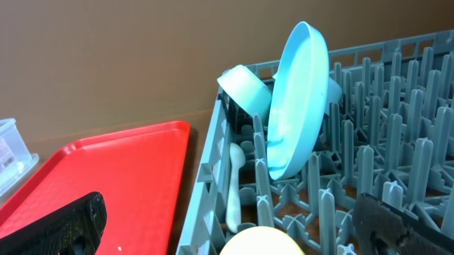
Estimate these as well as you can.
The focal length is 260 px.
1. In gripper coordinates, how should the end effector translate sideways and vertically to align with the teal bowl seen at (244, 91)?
Right: 2.1 centimeters, then down: 6.7 centimeters
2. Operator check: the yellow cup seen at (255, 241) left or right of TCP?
Right
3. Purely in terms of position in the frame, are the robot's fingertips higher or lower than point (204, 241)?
Higher
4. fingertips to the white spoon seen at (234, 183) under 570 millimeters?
Yep
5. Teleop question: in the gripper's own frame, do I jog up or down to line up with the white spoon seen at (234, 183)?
Down
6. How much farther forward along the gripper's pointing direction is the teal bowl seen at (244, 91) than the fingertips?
Around 30.1 centimeters
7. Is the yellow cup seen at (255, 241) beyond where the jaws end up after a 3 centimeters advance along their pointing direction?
Yep
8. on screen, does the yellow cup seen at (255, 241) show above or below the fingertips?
Below
